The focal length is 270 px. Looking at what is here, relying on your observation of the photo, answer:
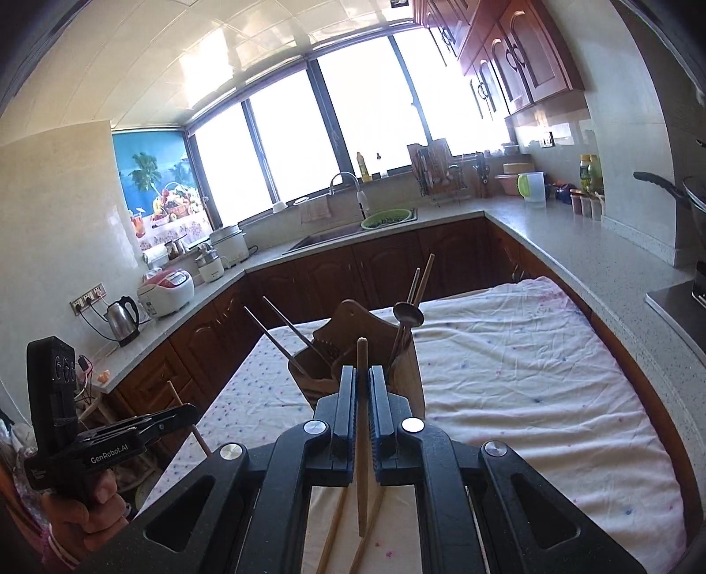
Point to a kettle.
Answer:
(123,319)

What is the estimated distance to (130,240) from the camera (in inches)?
50.27

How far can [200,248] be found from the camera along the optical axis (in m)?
1.814

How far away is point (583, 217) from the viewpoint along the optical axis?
72.8 centimetres

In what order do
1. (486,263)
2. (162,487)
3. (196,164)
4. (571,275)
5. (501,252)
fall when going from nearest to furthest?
(162,487) → (571,275) → (501,252) → (486,263) → (196,164)

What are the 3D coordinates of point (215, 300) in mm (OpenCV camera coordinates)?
(-781, -14, 1337)

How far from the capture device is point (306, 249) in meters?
1.491

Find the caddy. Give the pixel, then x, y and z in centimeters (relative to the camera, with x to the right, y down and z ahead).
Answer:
(397, 375), at (3.9, 7.4, 26.9)

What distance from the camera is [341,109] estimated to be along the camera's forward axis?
1693 mm

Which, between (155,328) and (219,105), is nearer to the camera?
(155,328)

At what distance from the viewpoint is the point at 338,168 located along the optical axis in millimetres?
1904

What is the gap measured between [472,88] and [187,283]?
6.934 feet

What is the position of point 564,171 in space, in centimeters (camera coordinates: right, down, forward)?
(109.8, -70.1, 101.1)

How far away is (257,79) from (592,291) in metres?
2.562

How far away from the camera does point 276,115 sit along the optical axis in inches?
70.31

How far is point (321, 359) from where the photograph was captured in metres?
0.360

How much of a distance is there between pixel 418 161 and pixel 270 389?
4.939ft

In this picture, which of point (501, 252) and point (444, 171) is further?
point (444, 171)

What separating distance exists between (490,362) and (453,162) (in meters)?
1.453
